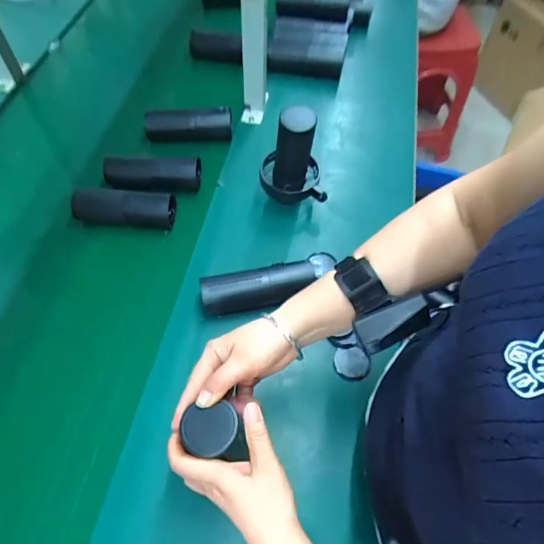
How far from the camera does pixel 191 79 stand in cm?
100.8

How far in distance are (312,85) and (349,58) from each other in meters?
0.105

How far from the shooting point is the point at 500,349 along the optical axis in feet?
0.680

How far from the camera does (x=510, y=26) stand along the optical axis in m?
2.143

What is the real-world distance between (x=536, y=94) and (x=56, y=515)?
4.869 feet

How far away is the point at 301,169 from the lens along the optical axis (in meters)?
0.696

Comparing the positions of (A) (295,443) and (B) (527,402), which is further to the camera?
(A) (295,443)

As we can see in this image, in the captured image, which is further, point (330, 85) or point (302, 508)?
point (330, 85)

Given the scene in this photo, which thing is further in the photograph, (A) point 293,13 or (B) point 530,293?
(A) point 293,13

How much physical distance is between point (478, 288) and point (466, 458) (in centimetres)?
8.9

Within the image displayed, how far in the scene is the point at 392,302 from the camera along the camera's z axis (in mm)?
386

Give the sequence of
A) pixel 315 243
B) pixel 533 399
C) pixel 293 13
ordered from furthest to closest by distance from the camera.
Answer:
1. pixel 293 13
2. pixel 315 243
3. pixel 533 399

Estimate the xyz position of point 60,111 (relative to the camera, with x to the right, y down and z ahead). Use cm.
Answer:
(-53.6, -40.5, 104.1)

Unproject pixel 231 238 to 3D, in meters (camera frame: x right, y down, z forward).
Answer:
(-0.078, -0.063, 0.779)

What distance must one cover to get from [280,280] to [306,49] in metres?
0.638

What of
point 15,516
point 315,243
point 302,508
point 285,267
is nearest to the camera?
point 302,508

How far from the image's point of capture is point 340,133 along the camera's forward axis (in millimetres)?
842

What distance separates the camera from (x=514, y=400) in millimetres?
191

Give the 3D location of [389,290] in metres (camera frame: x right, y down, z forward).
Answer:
(0.110, 0.018, 0.394)

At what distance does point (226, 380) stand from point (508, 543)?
0.810 ft

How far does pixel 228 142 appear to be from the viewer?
2.743 ft

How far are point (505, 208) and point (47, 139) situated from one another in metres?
1.090

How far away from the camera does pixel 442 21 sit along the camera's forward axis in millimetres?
1726
